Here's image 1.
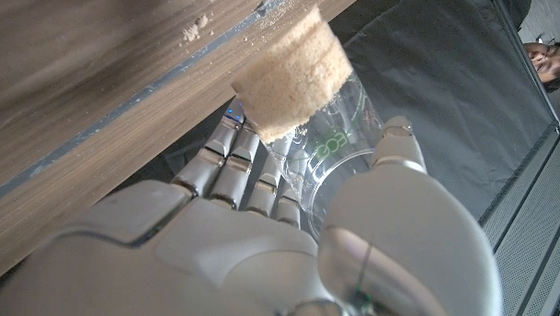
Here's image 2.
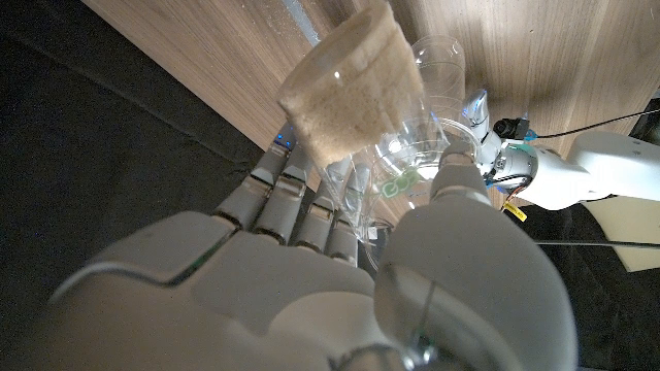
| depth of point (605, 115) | 0.444 m |
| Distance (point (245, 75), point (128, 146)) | 0.218 m |
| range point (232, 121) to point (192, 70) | 0.119 m |
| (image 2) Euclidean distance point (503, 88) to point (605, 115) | 0.229 m |
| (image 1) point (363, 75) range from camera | 0.636 m |
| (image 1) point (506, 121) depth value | 0.827 m |
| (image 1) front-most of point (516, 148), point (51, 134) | Point (51, 134) |
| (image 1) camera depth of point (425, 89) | 0.710 m |
